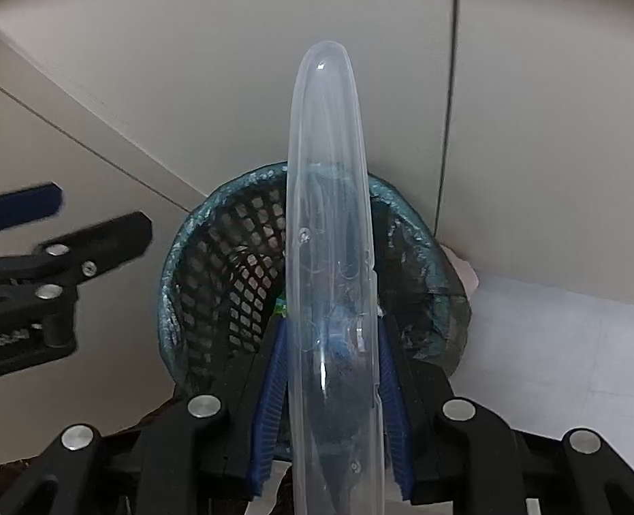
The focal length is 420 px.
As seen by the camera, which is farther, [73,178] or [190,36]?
[73,178]

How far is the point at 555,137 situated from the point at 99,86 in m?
0.429

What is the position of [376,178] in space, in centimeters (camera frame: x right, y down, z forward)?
(5.5, -7.2, 37.6)

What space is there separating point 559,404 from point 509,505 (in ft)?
2.780

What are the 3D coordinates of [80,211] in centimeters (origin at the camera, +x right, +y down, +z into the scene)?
(-31.7, -5.6, 49.7)

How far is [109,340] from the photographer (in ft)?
2.010

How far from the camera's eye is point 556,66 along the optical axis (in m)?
0.174

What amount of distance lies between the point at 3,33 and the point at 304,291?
41.5 cm

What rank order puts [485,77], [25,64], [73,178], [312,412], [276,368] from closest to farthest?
[276,368] → [312,412] → [485,77] → [25,64] → [73,178]

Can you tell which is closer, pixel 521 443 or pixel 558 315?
pixel 521 443

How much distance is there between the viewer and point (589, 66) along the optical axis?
16.3 centimetres

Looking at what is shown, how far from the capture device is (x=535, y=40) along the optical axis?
16.3 cm

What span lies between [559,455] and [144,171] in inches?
25.23

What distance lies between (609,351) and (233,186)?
788mm

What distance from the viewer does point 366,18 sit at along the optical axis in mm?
193

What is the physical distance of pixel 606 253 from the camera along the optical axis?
408 millimetres

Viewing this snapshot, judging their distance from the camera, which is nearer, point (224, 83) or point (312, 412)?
point (312, 412)

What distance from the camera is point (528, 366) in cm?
74.3

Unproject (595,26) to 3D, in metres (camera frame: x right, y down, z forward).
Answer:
(0.125, -0.101, 0.136)

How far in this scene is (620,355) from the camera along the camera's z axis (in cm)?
68.9

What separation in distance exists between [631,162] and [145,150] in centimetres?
60.3

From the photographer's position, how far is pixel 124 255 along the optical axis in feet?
0.473

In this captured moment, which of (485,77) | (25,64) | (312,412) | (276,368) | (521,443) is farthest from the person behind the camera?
(25,64)
